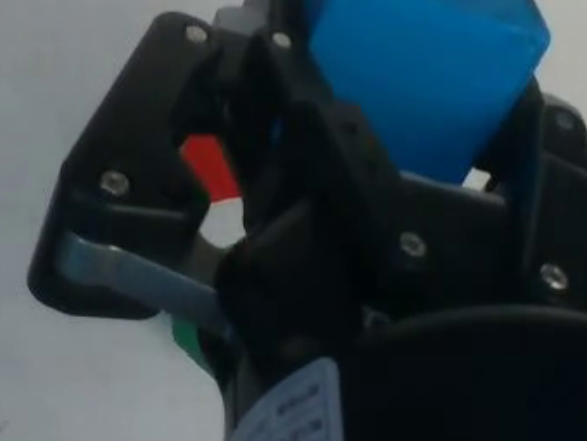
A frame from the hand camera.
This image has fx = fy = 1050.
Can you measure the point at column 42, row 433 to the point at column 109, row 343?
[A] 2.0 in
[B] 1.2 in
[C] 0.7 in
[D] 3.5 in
D
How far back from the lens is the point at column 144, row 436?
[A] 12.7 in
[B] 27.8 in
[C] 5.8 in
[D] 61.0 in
B
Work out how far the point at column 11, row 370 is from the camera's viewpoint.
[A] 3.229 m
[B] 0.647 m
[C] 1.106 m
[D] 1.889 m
B
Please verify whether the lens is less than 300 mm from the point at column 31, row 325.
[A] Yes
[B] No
B
